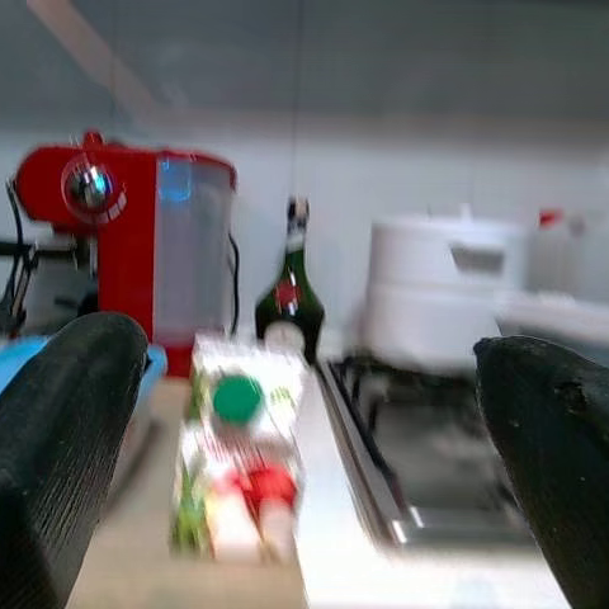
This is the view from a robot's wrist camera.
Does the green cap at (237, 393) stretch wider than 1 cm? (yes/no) Yes.
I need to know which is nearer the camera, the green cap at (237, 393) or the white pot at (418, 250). The green cap.
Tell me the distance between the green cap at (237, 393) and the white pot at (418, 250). 37.1 cm.
